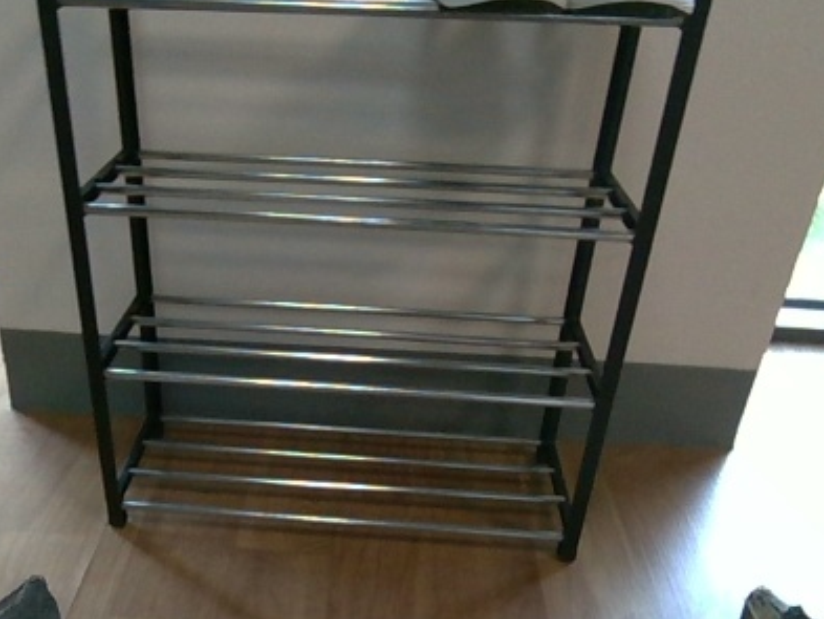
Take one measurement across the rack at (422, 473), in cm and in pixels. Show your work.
Real size ≈ 51.0 cm
Opposite edges: (70, 239), (653, 239)
Size in the image = 653 - 70 = 583 px
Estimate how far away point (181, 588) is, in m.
0.856
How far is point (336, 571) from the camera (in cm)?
88.0
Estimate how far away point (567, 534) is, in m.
0.887
